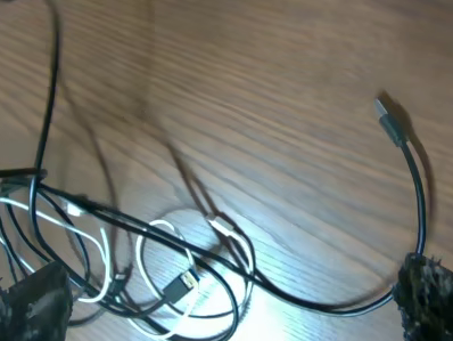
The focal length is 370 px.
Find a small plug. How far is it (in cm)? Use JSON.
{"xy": [390, 124], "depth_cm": 25.3}
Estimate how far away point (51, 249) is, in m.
0.370
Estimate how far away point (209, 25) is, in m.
0.296
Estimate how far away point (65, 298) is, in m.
0.102
